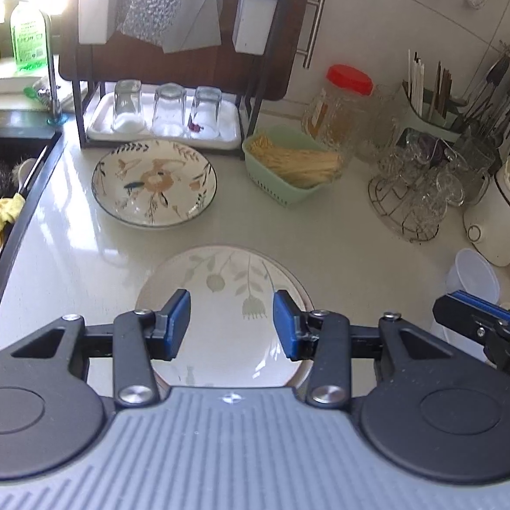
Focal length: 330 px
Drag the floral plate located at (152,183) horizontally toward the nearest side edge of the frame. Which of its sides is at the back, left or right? right
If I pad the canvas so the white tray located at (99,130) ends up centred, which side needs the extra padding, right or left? left
